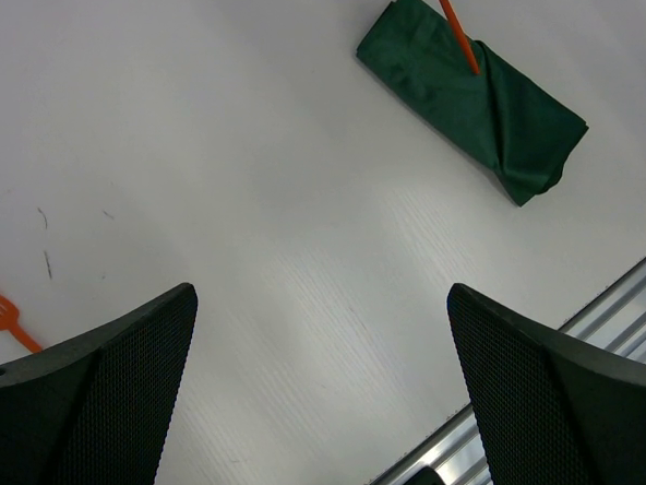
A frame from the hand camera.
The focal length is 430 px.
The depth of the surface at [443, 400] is 41 cm.
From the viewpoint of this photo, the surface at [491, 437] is 11 cm away.
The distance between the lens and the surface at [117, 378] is 9 cm.
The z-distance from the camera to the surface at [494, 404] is 11 cm.
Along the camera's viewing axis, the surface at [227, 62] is 42 cm out.
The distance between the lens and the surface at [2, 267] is 37 cm.
